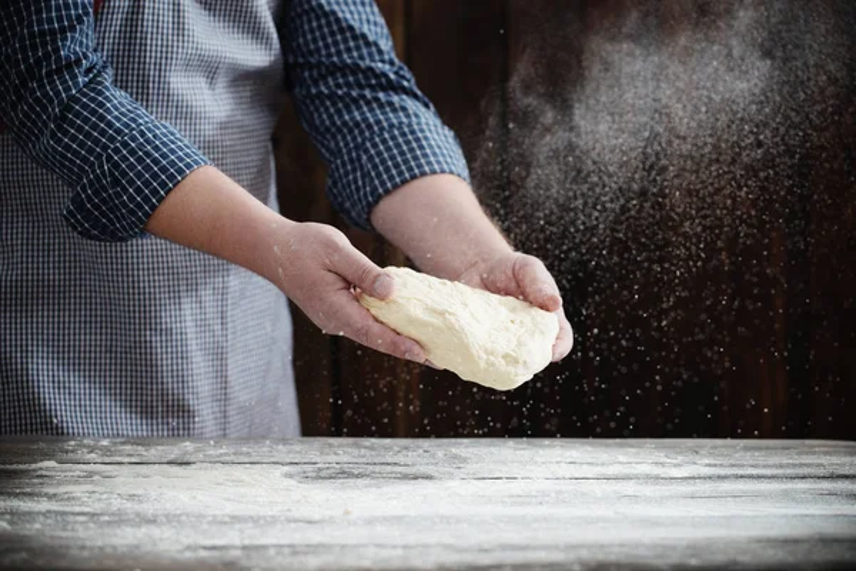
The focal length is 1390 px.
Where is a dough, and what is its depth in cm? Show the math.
Position in the image: (468, 329)
Opposite edges: (361, 294), (551, 359)
Size in pixels = sqrt((551 - 361)^2 + (359 - 294)^2) = 201 px
Actual size ≈ 18.7 cm
Depth = focal length * actual size / size in pixels = 1390 * 18.7 / 201 = 129.3 cm
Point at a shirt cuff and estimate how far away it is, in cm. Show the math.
Position in the image: (131, 183)
Opposite edges: (76, 231), (183, 137)
Size in pixels = sqrt((183 - 76)^2 + (231 - 137)^2) = 142 px
Actual size ≈ 13.4 cm
Depth = focal length * actual size / size in pixels = 1390 * 13.4 / 142 = 131.2 cm
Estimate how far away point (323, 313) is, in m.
1.29
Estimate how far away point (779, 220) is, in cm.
175.6
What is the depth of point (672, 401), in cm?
181.7
